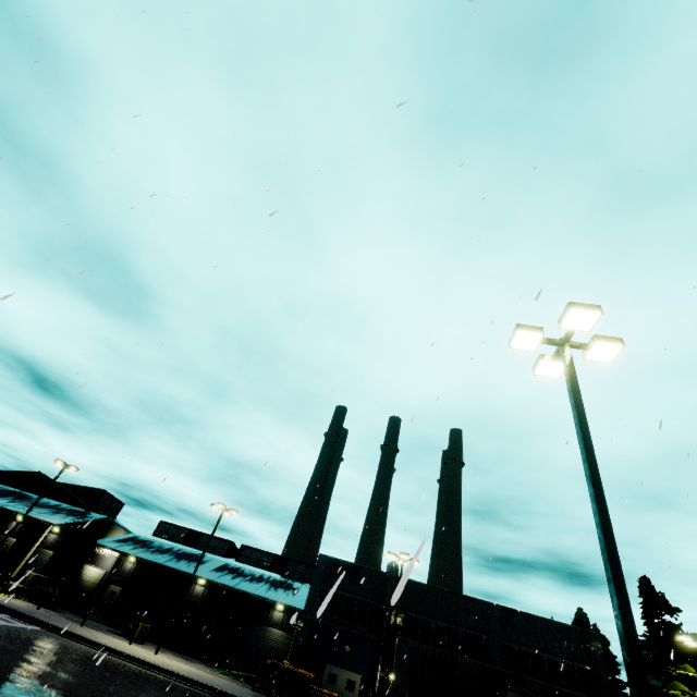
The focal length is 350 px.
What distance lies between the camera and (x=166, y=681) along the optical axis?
1833 cm

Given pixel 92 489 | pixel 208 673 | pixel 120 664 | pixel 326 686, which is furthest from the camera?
pixel 92 489

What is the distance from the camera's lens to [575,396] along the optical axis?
761 centimetres

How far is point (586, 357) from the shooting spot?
882 cm

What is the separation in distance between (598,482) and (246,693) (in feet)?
85.0

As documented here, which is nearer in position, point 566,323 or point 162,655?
point 566,323

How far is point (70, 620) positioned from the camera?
90.7 feet

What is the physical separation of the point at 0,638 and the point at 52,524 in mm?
21616

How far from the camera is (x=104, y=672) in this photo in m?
15.7

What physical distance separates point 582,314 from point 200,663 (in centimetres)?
3821

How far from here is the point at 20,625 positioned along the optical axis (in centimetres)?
1956

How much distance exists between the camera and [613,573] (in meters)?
5.39

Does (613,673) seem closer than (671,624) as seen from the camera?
No

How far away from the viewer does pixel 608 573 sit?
17.9ft

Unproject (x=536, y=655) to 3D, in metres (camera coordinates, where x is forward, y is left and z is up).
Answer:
(29.06, -15.67, -25.57)

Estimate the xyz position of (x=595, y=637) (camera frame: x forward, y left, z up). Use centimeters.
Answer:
(2945, -2085, -2444)

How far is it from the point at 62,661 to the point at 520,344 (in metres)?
22.5

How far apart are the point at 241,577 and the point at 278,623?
6163mm

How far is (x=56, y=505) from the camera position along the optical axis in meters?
38.4

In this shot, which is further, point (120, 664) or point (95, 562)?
point (95, 562)

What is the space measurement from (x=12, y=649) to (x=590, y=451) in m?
22.4

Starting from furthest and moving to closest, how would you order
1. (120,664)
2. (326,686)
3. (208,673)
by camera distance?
(326,686) > (208,673) > (120,664)

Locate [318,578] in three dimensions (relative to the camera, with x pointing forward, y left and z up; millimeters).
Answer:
(32938, 2831, -21770)
